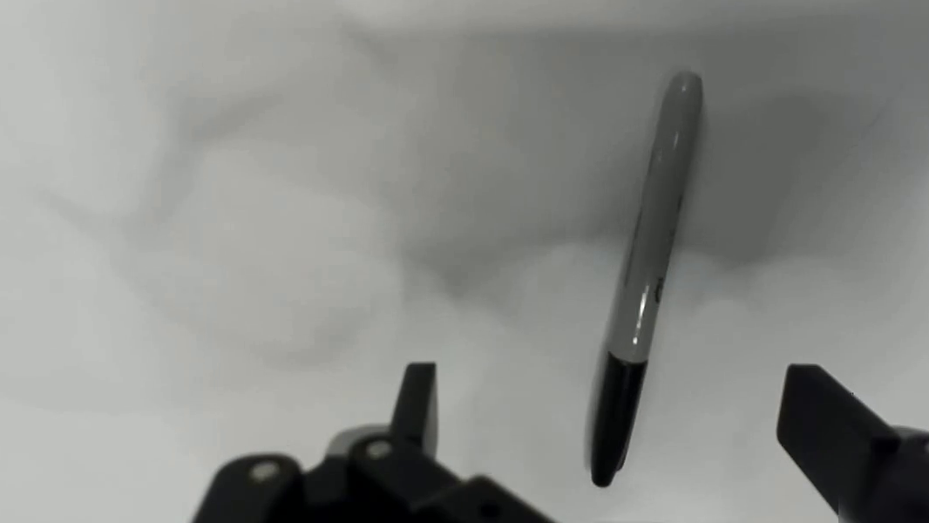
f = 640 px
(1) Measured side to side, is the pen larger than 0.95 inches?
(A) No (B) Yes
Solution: A
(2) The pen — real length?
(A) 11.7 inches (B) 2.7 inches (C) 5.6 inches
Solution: C
